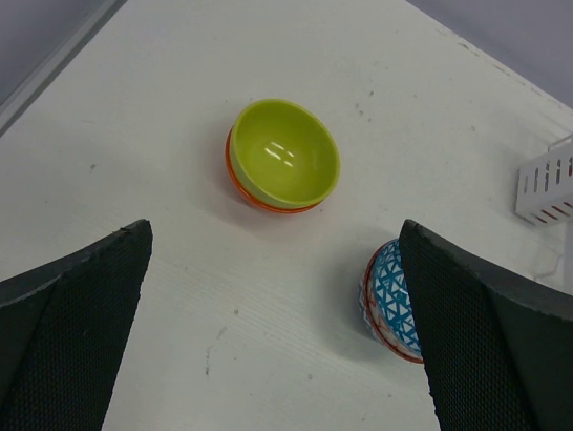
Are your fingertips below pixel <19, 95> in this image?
Yes.

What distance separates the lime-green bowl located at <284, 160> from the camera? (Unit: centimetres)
About 42.6 cm.

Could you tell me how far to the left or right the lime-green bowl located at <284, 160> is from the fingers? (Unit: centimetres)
Best guess: 0.1 cm right.

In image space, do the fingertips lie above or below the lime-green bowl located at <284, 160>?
The fingertips appear below the lime-green bowl located at <284, 160> in the photo.

